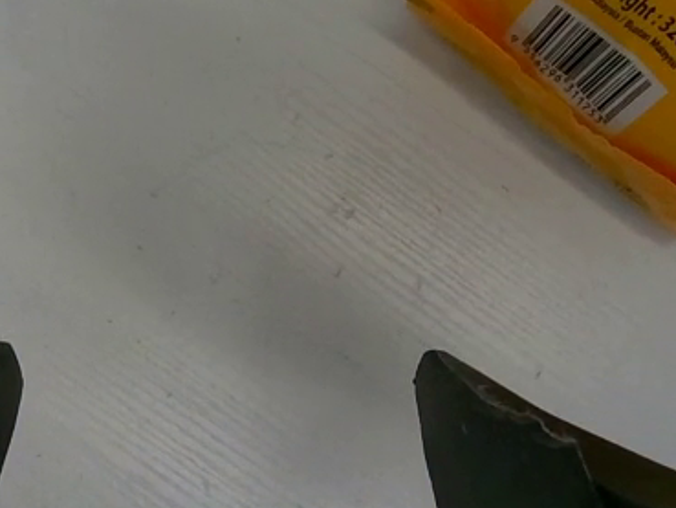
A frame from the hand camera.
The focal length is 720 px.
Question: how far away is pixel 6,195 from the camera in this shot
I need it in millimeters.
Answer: Close to 276 mm.

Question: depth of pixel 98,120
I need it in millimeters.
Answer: The depth is 276 mm.

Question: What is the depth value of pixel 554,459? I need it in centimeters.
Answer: Depth: 9.2 cm.

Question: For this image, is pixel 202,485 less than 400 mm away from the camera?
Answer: Yep.

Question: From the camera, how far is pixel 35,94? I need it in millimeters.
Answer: That's 277 mm.

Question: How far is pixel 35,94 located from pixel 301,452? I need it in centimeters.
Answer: The distance is about 17.6 cm.

